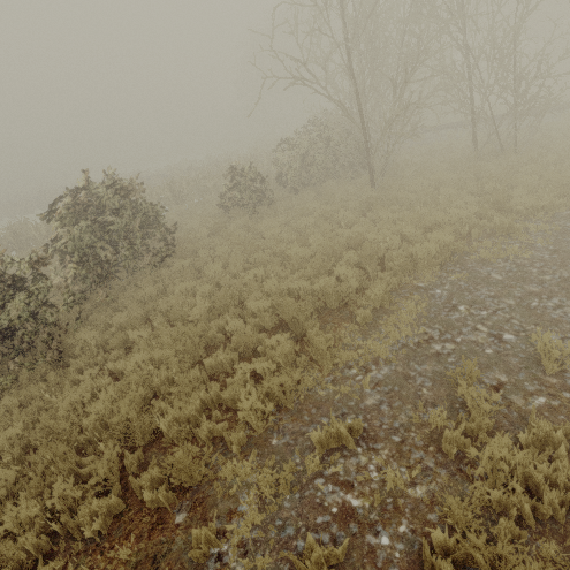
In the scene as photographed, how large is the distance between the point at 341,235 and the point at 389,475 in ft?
25.2

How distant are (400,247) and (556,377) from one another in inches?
210

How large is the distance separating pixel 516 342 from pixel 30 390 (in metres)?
8.32

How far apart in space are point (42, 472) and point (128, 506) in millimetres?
1478

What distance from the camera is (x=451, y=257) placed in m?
8.77

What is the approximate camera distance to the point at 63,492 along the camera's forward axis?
483cm

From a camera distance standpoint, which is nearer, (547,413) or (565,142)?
(547,413)

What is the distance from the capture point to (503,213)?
10.2 meters

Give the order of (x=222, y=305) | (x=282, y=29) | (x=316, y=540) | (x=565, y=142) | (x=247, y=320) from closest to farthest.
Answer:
1. (x=316, y=540)
2. (x=247, y=320)
3. (x=222, y=305)
4. (x=565, y=142)
5. (x=282, y=29)

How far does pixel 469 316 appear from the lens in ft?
22.4

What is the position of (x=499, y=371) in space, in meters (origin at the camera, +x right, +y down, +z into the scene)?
(3.11, 1.22, 5.57)

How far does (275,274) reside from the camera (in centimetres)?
953

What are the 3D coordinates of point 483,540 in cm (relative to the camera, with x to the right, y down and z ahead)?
(161, 206, 324)

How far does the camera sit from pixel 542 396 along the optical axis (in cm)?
505

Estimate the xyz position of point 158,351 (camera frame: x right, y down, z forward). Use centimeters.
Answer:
(-239, 122, 702)

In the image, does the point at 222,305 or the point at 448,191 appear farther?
the point at 448,191

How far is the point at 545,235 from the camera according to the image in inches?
351

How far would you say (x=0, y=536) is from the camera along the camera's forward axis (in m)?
4.48

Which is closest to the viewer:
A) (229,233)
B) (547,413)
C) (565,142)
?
(547,413)

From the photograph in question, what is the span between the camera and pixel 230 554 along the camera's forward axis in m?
4.17

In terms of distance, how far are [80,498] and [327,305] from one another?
16.8 feet

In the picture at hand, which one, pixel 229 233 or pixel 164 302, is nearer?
pixel 164 302

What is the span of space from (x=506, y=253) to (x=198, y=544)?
819 centimetres
